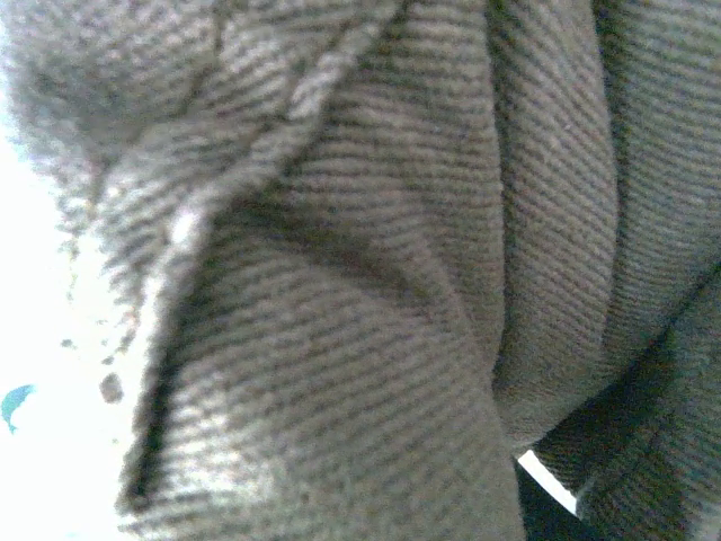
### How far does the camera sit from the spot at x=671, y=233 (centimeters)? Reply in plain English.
By my estimate, the spot at x=671, y=233 is 8.0 centimeters from the camera.

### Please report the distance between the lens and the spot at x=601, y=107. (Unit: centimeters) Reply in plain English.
Seen from the camera, the spot at x=601, y=107 lies at a depth of 6.8 centimeters.

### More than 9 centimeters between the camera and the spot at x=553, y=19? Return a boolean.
False

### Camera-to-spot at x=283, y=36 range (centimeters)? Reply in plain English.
The range from the camera to the spot at x=283, y=36 is 4.8 centimeters.

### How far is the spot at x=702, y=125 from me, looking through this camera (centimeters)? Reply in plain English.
The photo places the spot at x=702, y=125 at a depth of 7.2 centimeters.

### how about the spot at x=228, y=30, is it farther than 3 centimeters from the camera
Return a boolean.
True

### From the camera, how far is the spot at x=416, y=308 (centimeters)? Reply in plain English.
The estimated depth of the spot at x=416, y=308 from the camera is 6.1 centimeters.

